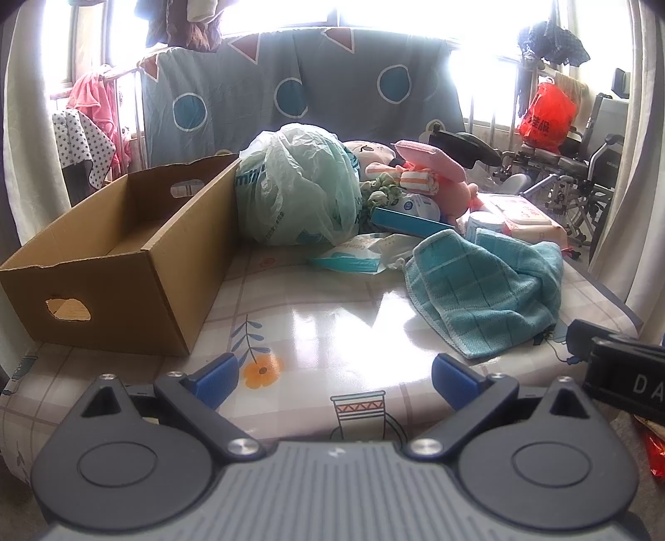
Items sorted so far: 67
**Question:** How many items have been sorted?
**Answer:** 67 items

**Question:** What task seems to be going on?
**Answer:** The gripper seems to be about to tidy items on the table, perhaps into the open box.

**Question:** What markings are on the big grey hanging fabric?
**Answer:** Blue circles and reddish triangles

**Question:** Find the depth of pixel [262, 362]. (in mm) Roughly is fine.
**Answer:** 262

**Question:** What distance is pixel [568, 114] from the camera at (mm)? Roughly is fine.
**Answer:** 968

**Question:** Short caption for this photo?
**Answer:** Gripper facing a cluttered table

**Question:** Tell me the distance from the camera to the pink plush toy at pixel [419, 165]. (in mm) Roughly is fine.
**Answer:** 463

